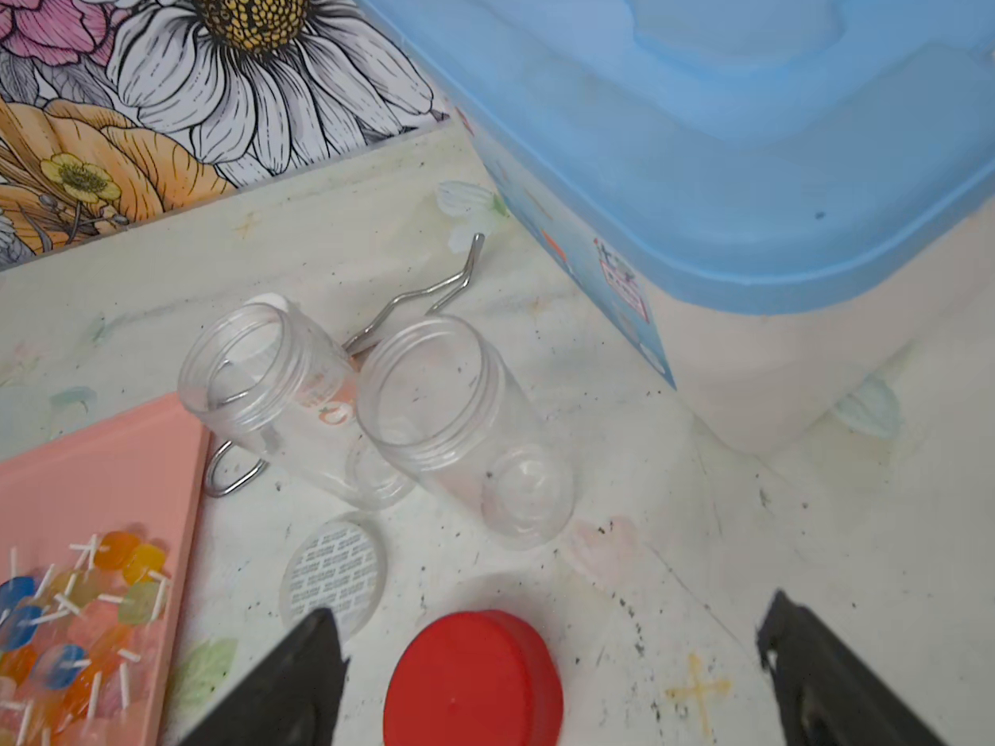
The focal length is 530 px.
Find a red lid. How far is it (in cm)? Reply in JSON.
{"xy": [474, 694], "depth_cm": 21.3}
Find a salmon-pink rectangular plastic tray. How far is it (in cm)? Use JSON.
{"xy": [119, 476], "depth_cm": 36.5}
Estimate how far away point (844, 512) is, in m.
0.236
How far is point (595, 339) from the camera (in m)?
0.320
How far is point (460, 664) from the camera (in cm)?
22.0
